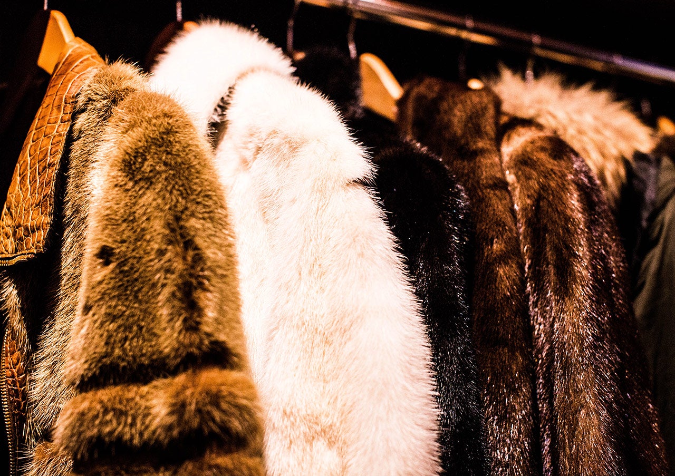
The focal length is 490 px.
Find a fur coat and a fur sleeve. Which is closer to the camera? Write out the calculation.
Fur coat: pixel (495, 261), depth ≈ 76.9 cm
Fur sleeve: pixel (159, 310), depth ≈ 56.9 cm
Depths: 56.9 < 76.9
Answer: fur sleeve
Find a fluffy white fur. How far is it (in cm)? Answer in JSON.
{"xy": [310, 269], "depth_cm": 66.2}
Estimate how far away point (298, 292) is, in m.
0.661
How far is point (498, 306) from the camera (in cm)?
74.4
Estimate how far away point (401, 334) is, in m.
0.629
